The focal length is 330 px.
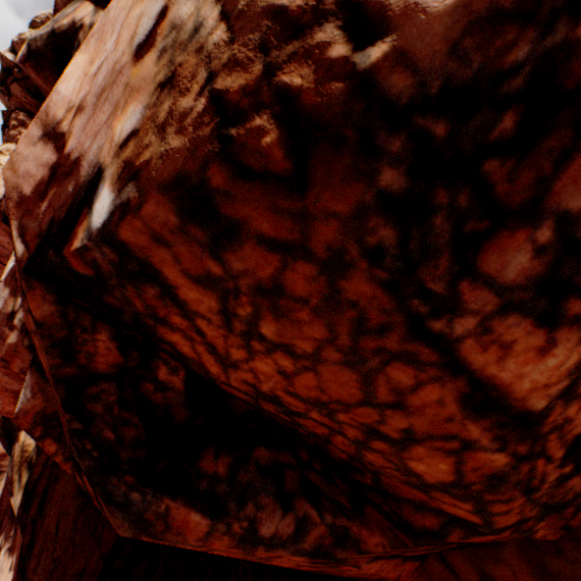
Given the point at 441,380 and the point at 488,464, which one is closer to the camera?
the point at 441,380

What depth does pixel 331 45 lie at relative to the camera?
2.04 metres

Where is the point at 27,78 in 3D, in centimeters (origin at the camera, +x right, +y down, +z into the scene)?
(-4515, -3621, 5692)

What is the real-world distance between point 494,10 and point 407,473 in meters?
3.93

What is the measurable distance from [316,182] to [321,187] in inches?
1.6

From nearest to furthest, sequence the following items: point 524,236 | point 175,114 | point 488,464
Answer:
point 524,236 → point 175,114 → point 488,464

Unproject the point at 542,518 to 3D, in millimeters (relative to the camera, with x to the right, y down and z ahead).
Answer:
(2823, 2549, 3581)

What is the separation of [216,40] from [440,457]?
4.02 metres

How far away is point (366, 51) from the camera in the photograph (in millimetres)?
1938

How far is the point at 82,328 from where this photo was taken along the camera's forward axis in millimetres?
4074

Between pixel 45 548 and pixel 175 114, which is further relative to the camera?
pixel 45 548

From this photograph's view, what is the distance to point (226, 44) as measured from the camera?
7.90 feet

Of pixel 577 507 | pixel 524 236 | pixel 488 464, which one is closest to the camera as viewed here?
pixel 524 236

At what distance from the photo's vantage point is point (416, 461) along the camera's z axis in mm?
3220

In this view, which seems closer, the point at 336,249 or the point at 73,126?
the point at 336,249

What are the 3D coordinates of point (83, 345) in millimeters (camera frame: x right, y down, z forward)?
(-2641, 701, 4169)

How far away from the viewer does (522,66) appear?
191 centimetres

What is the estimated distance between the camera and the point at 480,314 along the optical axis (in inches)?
92.4

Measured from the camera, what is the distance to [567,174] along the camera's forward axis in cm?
206

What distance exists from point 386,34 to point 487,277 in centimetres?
164

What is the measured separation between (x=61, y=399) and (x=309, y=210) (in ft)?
14.8

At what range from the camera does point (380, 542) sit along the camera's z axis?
407 cm

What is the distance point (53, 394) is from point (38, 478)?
949cm
